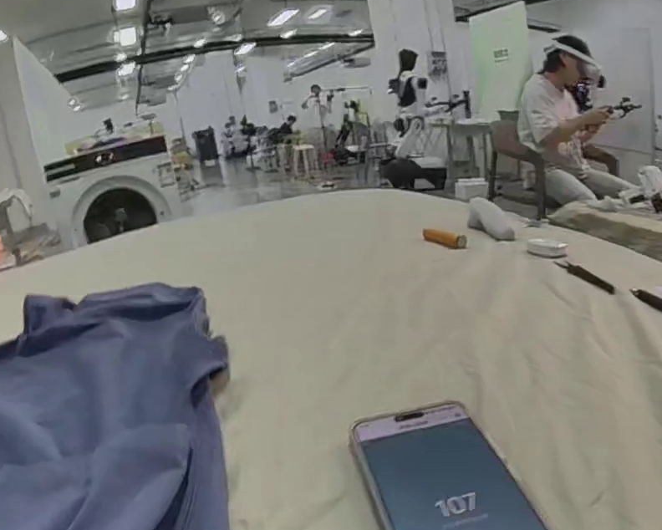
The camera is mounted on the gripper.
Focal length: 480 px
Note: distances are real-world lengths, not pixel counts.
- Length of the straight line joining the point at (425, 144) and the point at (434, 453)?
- Approximately 5.40 m
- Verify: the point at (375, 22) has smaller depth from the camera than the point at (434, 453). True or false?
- False
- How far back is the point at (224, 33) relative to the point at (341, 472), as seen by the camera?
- Approximately 7.87 m
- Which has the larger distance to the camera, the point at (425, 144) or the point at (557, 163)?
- The point at (425, 144)
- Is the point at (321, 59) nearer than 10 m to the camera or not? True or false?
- True
